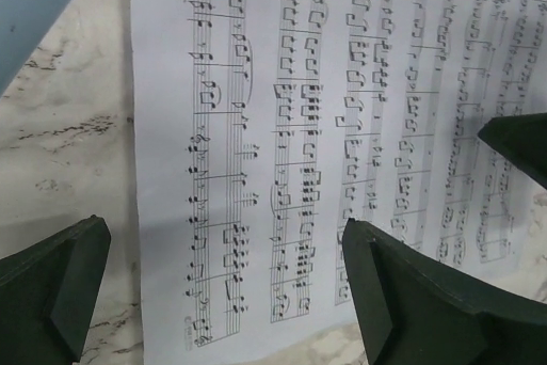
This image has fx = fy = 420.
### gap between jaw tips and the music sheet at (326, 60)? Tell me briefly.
That's about 9.9 cm.

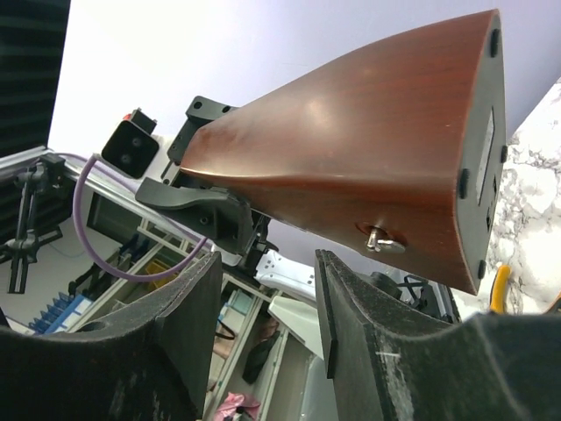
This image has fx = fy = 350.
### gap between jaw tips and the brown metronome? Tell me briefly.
That's about 6.3 cm.

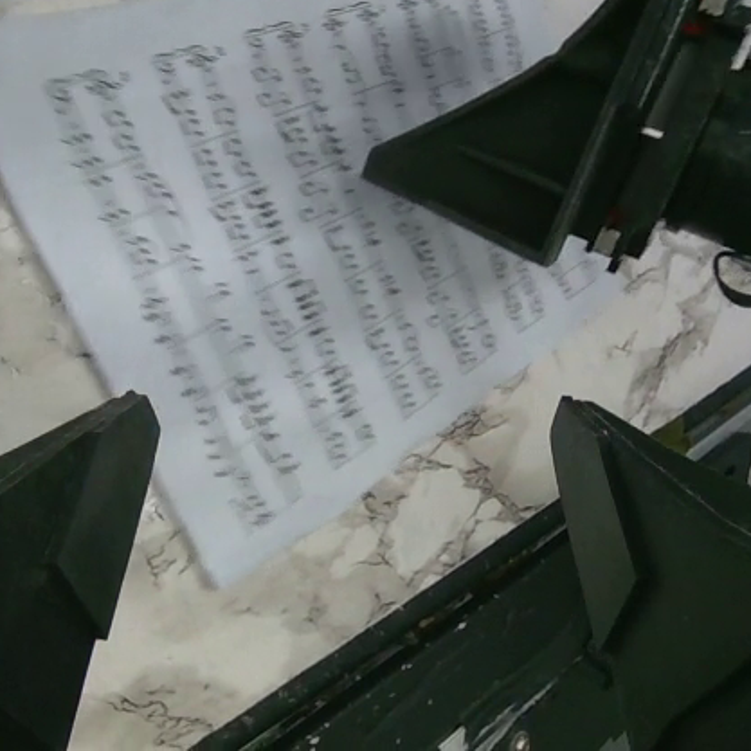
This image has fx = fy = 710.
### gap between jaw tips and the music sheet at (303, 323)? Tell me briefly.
That's about 14.4 cm.

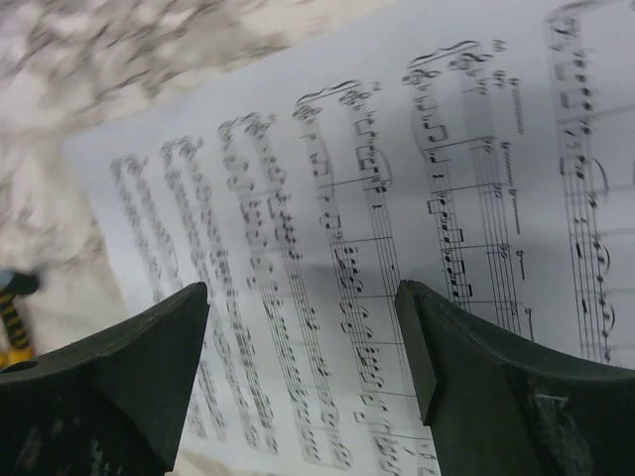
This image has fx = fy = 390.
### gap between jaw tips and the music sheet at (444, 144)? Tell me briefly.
That's about 7.3 cm.

